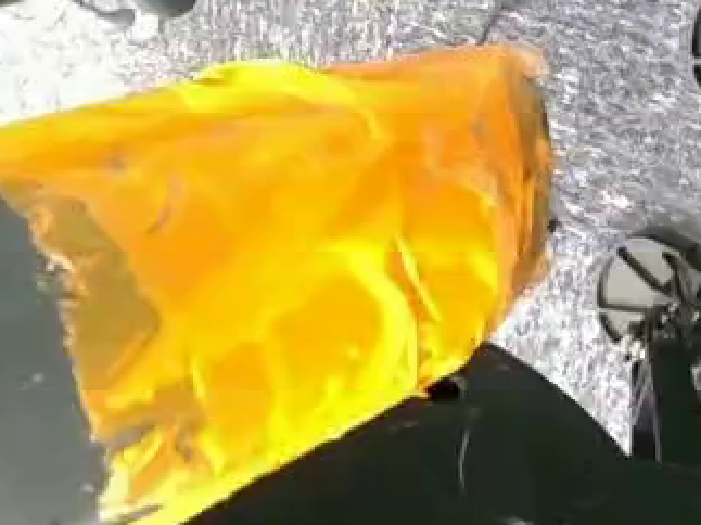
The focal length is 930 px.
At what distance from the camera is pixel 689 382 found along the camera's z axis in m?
0.644

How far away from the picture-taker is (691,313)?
0.685 meters

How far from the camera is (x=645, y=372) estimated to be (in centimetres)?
66.2

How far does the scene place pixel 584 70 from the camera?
2.275 ft

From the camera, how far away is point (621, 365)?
76.5 cm
